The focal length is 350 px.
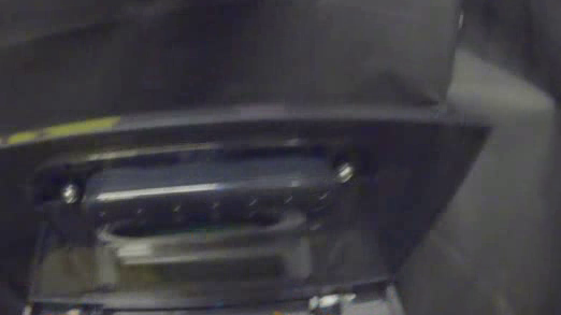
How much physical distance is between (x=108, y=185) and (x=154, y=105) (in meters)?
0.405

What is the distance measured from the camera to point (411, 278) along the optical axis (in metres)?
0.724

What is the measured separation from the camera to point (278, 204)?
0.221 metres

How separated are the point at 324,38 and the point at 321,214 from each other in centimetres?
42.9

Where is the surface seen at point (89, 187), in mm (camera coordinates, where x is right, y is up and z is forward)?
(-112, -19, 183)

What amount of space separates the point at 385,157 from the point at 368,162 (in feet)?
0.045

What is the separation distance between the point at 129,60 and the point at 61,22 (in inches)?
5.20

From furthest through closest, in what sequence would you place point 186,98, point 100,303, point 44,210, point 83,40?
point 186,98 > point 83,40 > point 100,303 > point 44,210

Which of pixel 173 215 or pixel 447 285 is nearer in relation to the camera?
pixel 173 215

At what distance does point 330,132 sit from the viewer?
21.1 cm

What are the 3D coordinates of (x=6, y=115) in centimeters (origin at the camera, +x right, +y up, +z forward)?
(-45.3, 9.8, 45.1)

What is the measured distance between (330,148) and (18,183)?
0.661ft

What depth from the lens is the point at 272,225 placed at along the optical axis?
0.235 metres

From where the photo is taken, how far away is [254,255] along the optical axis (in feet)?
0.828

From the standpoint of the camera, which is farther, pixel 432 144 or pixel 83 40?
pixel 83 40

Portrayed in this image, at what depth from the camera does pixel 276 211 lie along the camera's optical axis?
22.6cm

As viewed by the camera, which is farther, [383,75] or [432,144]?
[383,75]

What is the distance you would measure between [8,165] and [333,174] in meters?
0.208

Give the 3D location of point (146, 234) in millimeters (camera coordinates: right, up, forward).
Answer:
(-87, -59, 212)

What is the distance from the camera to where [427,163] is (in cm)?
24.5

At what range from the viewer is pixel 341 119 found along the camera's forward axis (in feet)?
0.676

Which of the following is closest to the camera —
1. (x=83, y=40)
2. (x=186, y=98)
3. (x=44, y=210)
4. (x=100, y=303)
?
(x=44, y=210)

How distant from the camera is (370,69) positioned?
604 mm
